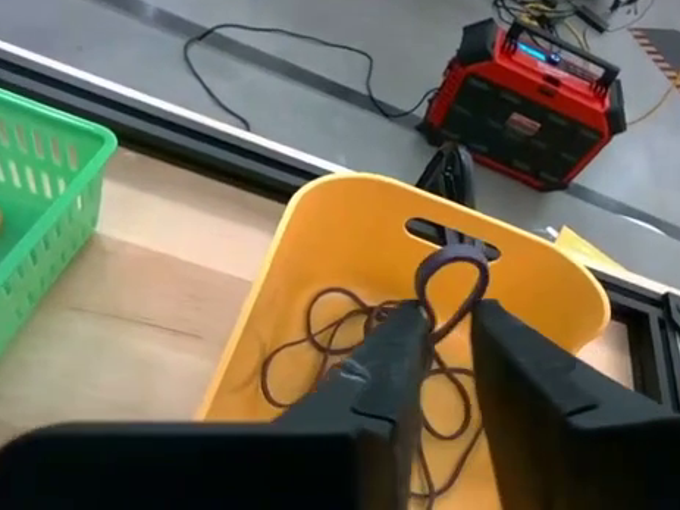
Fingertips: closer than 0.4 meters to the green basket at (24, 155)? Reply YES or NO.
YES
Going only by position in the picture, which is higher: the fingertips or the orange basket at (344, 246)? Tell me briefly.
The orange basket at (344, 246) is higher in the picture.
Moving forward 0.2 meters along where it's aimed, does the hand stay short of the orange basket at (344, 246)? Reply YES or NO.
NO
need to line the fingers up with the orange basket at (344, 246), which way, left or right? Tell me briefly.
The orange basket at (344, 246)? left.
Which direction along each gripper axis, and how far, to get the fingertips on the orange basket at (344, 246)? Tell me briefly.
Move 0.041 meters left, 0.027 meters down and 0.116 meters forward.
